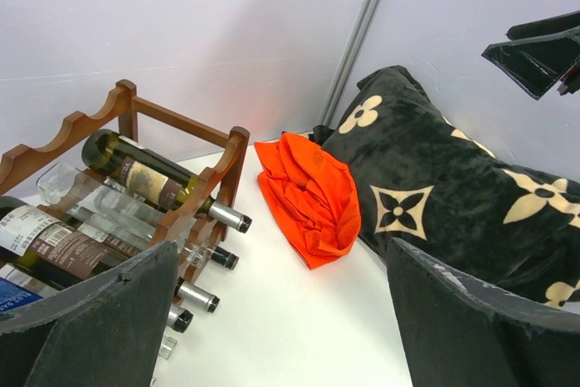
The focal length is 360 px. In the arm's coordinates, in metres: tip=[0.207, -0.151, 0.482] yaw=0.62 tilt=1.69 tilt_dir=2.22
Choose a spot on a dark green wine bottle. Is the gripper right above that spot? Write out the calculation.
Dark green wine bottle: at (12, 230)
Spot straight below the gripper: below the picture
Offset right in the picture: about -0.264 m
Offset up in the picture: about 0.188 m
Picture right, in the arm's axes = (cos(yaw), sin(yaw)) = (cos(0.62), sin(0.62)) = (0.814, 0.581)
Picture up, in the arm's axes = (-sin(yaw), cos(yaw)) = (-0.581, 0.814)
Move = offset right * picture right + offset up * picture up = -0.264 * (0.814, 0.581) + 0.188 * (-0.581, 0.814) = (-0.324, 0.000) m
Goal = tip + move = (0.207, -0.151) + (-0.324, 0.000) = (-0.117, -0.151) m
Length of the move = sqrt((-0.324)^2 + 0.000^2) = 0.324 m
Lined up (within 0.02 m)? 0.324 >= 0.02, so no
